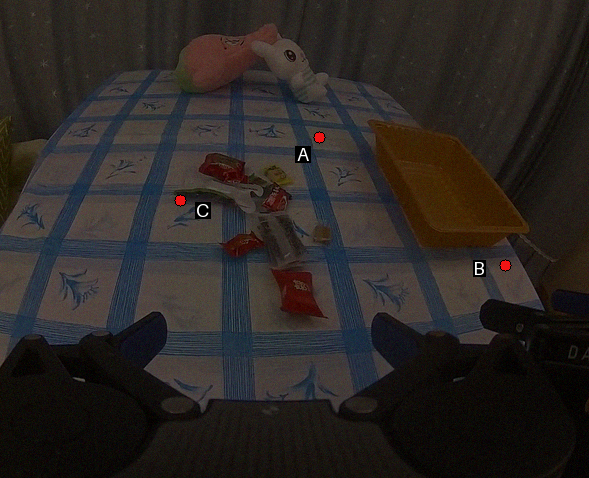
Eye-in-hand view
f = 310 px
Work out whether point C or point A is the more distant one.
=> Point A, by depth.
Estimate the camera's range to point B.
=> That's 42.3 cm.
